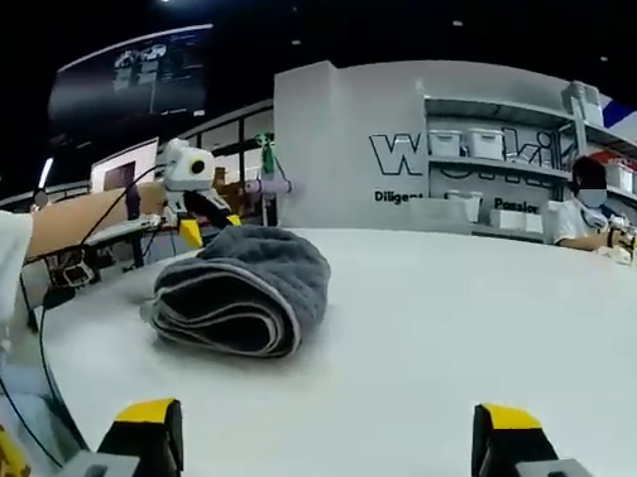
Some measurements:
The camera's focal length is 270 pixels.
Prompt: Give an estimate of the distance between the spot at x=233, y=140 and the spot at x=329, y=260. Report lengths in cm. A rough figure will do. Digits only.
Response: 411

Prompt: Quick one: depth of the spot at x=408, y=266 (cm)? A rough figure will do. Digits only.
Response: 55

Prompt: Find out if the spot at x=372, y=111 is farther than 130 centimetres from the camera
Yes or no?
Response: yes

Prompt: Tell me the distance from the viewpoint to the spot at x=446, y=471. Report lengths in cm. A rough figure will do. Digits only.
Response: 9

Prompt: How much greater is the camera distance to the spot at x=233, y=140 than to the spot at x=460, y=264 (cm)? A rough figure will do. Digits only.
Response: 352

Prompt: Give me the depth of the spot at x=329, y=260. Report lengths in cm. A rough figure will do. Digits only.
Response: 63

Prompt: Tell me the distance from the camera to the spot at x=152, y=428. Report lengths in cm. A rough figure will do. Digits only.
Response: 6

